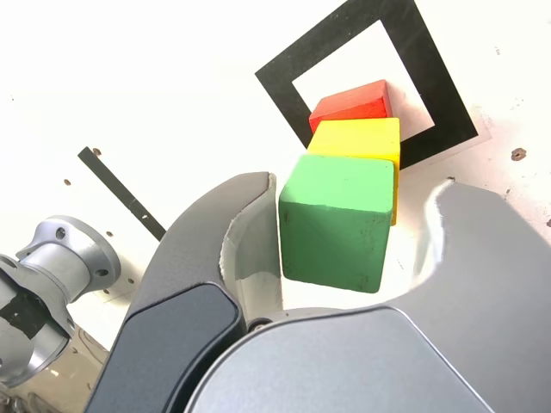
Let me know the depth of the spot at (485,120). 7.7 inches
Out of the spot at (95,243) and the spot at (272,52), which one is the farther away? the spot at (95,243)
Is the separation between the spot at (544,173) and the camera under 3.4 inches? no
How much farther from the viewer is the spot at (117,152) than the spot at (444,297)? 9.1 inches
What depth does the camera see the spot at (417,55) at? 7.4 inches
